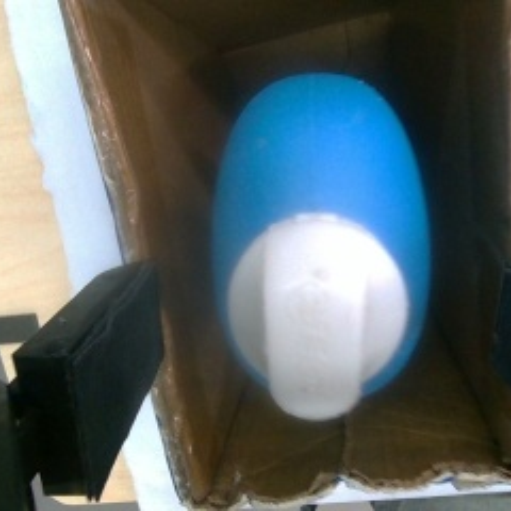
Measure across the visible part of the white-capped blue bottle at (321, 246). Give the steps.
Physical span ≈ 5.1 cm
Edge pixels: (213, 246), (429, 246)
Apparent span = 429 - 213 = 216 px
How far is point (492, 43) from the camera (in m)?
0.104
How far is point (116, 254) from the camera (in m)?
0.294
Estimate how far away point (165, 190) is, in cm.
13.8
